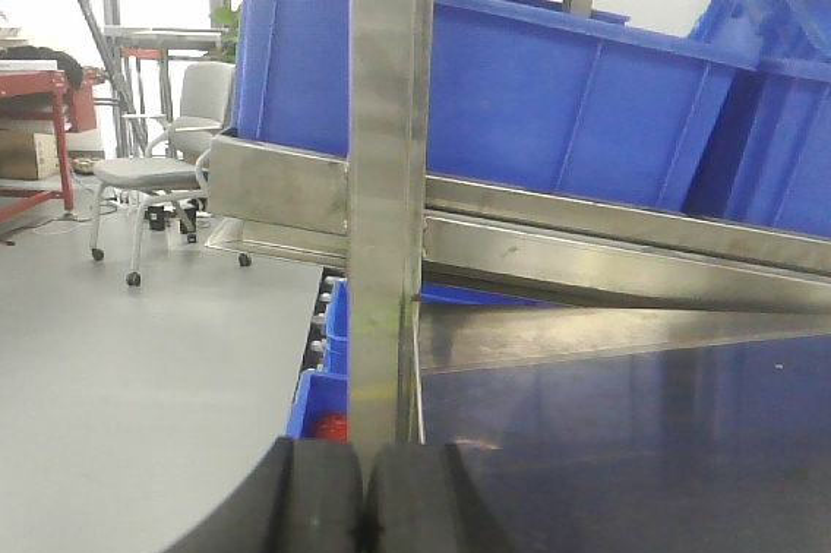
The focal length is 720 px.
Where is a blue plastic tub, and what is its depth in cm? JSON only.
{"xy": [764, 174], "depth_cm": 68.0}
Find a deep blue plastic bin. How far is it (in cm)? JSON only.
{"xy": [322, 391], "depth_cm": 125.2}
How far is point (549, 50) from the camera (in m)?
0.646
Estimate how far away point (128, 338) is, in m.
2.306
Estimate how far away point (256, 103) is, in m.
0.679
